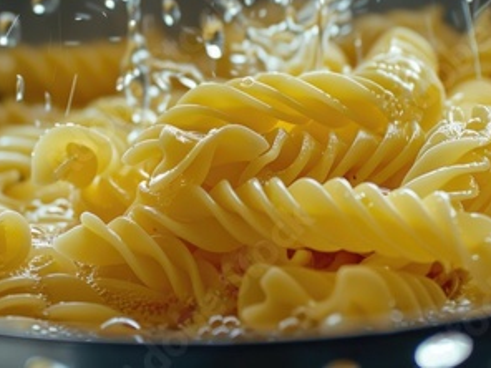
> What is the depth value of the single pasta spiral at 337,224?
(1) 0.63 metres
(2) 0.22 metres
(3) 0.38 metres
(2)
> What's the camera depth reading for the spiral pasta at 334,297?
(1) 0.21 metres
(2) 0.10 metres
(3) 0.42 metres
(1)
